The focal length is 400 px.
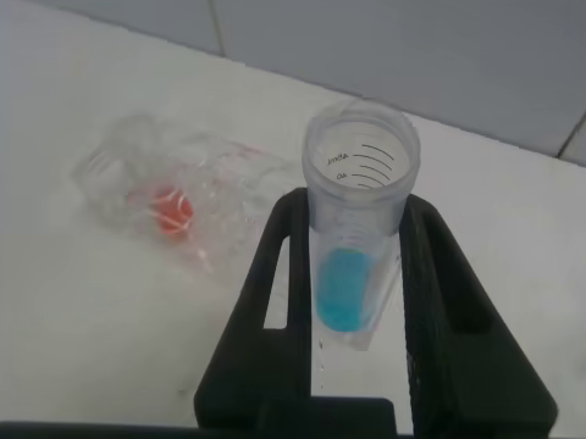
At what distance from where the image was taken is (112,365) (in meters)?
0.289

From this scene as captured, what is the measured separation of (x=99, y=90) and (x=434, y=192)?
0.402 meters

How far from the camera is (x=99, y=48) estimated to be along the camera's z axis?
54.1cm

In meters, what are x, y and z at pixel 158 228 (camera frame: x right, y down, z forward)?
(-0.117, 0.008, 0.354)

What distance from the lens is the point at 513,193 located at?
0.353 meters

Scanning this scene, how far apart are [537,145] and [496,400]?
0.389 metres

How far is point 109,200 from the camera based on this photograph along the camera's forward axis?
38.2 centimetres

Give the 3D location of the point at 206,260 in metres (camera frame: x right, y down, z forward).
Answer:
(-0.070, 0.034, 0.332)

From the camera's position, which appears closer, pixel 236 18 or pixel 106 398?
pixel 106 398

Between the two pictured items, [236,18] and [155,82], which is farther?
[155,82]

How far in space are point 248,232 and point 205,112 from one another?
7.02 inches

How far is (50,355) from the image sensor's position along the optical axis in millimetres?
299

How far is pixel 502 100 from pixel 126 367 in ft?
1.281

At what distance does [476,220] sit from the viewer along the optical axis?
13.32 inches

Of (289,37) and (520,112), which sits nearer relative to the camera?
(520,112)

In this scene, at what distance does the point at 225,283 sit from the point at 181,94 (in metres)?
0.259

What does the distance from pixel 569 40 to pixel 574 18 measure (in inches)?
0.67

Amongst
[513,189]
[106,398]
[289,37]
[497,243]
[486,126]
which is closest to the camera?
[106,398]

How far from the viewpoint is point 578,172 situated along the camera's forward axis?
14.27 inches

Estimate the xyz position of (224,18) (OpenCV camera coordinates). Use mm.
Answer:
(-78, -228, 457)

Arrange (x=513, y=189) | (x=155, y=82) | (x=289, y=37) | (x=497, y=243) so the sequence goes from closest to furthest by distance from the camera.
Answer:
(x=497, y=243), (x=513, y=189), (x=289, y=37), (x=155, y=82)

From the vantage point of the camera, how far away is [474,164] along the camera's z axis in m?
0.377

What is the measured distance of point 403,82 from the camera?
15.73 inches
